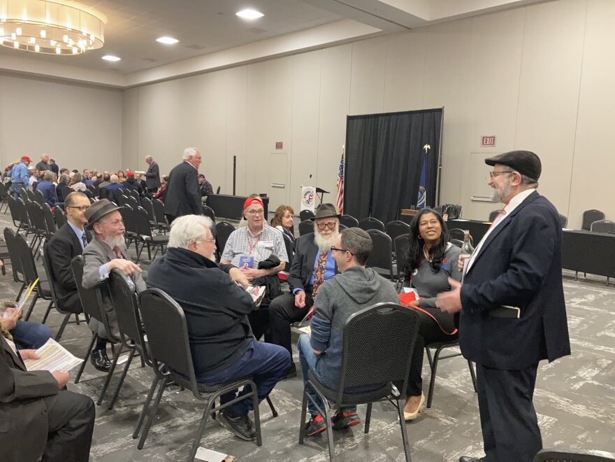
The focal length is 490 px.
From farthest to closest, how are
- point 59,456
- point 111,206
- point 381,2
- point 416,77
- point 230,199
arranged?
point 230,199, point 416,77, point 381,2, point 111,206, point 59,456

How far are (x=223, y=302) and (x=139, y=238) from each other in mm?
4963

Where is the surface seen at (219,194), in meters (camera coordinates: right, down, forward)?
(-2.42, -0.98, 13.37)

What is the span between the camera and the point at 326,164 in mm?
12695

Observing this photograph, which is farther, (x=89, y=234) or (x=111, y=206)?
(x=89, y=234)

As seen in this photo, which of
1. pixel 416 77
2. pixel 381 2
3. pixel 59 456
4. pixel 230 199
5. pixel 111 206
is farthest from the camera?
pixel 230 199

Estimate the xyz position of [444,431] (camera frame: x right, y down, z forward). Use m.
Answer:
(0.76, 1.11, 2.72)

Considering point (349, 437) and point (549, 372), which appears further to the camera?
point (549, 372)

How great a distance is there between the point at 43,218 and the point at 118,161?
48.9ft

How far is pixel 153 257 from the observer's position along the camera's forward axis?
7719 mm

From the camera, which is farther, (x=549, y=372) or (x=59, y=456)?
(x=549, y=372)

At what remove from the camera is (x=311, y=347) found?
241 centimetres

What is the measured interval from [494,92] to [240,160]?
26.8 ft

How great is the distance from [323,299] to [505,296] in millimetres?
773

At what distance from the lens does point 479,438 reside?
266cm

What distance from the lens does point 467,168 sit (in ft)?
32.7

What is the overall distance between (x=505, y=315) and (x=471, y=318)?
0.53ft

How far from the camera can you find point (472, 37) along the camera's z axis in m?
9.68

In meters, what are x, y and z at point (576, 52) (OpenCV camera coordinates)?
(4.61, -3.06, 8.38)

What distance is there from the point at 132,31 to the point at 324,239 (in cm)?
1174

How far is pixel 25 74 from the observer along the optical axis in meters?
18.0

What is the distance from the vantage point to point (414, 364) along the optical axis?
2.80 meters

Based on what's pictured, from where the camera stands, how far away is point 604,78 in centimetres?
811
